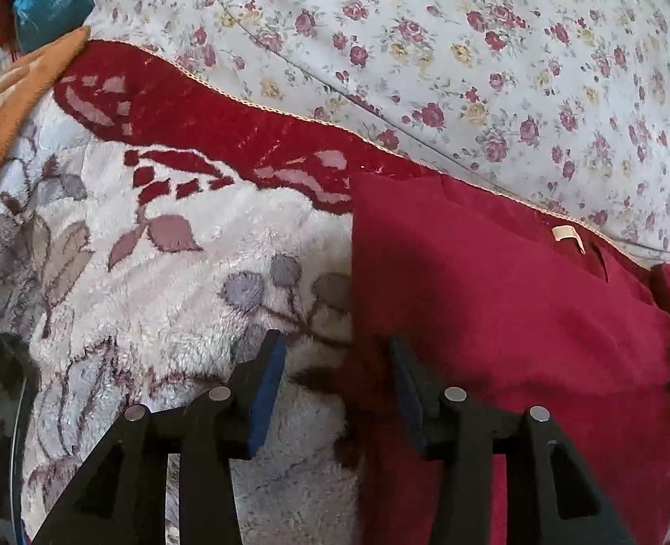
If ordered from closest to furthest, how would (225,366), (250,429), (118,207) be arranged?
(250,429) < (225,366) < (118,207)

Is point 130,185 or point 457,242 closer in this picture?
point 457,242

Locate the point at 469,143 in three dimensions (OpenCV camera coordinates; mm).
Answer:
(138, -132, 258)

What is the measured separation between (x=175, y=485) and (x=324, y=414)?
0.08m

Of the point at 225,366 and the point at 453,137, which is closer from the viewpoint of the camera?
the point at 225,366

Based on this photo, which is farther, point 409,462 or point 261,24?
point 261,24

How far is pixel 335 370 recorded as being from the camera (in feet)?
0.43

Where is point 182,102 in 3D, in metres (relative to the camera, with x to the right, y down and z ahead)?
(-0.158, -0.175, 0.237)

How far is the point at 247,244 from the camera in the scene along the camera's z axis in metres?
0.15

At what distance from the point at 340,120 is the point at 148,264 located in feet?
0.75

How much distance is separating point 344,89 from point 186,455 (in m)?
0.30

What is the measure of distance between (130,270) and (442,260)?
18.5 centimetres

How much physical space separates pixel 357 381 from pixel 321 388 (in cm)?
1.6

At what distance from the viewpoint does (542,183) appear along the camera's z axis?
25.9cm

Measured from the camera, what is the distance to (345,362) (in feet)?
0.43

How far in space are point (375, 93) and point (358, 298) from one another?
21.9 centimetres

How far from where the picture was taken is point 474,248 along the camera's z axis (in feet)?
0.50

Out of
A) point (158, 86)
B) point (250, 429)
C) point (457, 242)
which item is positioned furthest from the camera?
point (158, 86)

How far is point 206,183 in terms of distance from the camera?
210 mm

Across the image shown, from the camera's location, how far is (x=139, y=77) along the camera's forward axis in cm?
20.2

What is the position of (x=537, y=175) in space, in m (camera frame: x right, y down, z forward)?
(0.225, -0.107, 0.256)

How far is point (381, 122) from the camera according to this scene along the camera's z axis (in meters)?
0.27

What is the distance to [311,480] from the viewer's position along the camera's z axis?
9.8cm
